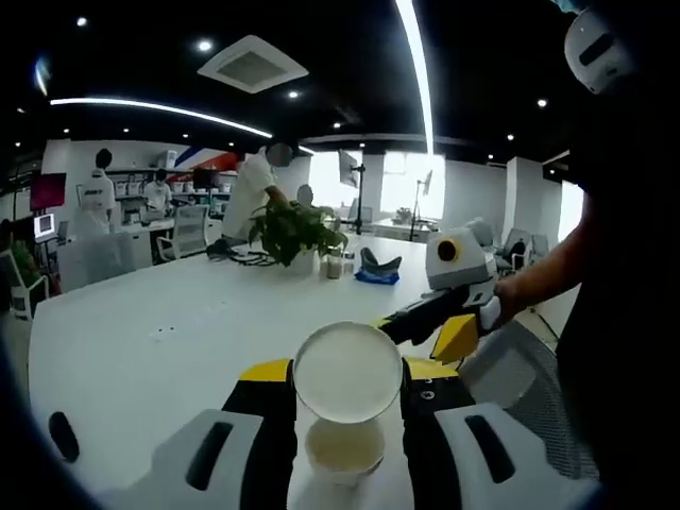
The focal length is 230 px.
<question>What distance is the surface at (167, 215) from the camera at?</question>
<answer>314 cm</answer>
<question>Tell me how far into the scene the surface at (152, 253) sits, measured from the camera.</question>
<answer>207 cm</answer>
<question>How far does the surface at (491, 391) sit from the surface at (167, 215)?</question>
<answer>463 cm</answer>
